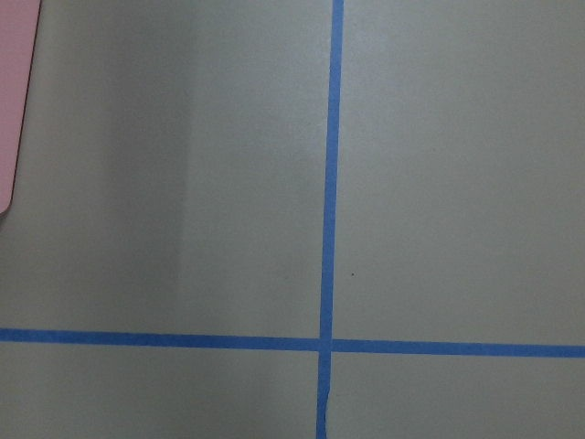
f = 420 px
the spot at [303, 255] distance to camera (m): 0.35
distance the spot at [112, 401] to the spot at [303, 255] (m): 0.19
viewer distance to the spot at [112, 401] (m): 0.32
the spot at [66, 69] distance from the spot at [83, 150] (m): 0.07
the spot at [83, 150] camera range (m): 0.35
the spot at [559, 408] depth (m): 0.34
